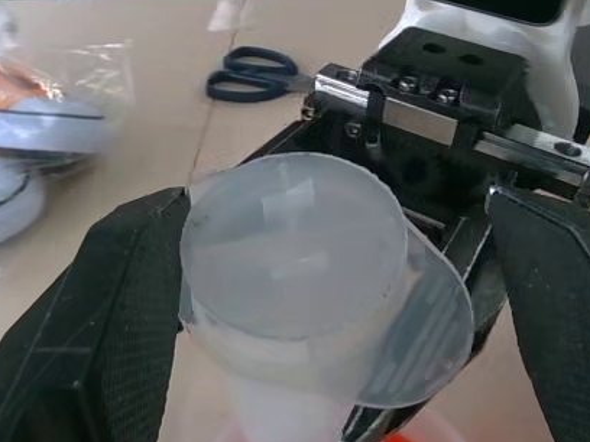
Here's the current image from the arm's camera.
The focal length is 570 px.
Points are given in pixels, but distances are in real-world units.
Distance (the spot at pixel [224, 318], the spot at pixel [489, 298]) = 0.069 m.
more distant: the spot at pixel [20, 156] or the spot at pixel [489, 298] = The spot at pixel [20, 156].
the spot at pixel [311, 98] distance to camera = 0.145 m.
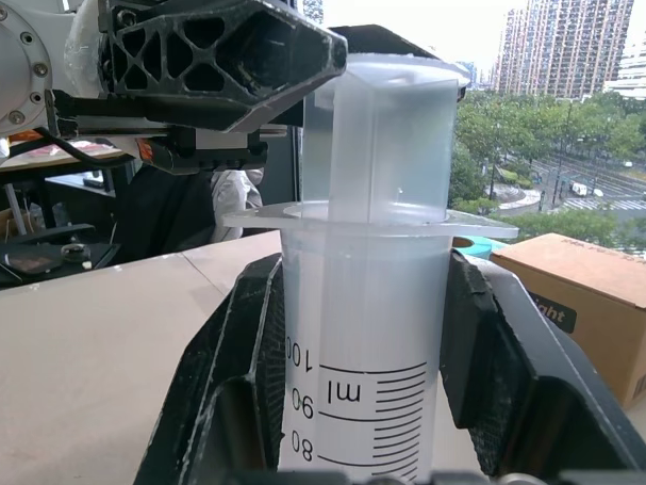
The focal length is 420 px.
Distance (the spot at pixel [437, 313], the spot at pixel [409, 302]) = 0.009 m.
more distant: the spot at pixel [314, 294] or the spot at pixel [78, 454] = The spot at pixel [78, 454].
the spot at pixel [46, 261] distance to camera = 0.807 m.
